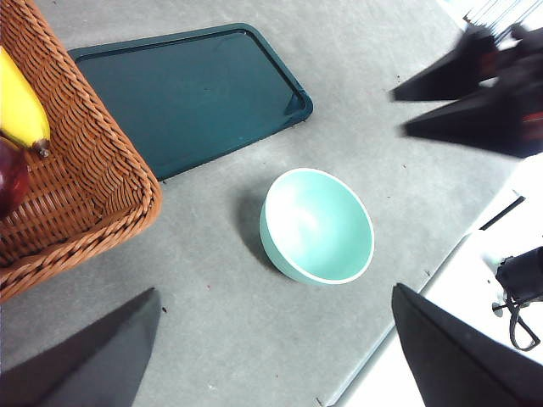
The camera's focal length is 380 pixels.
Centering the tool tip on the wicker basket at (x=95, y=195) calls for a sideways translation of 6 in to the left.
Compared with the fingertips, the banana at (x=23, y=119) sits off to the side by 8 in to the left.
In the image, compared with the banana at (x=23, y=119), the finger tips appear lower.
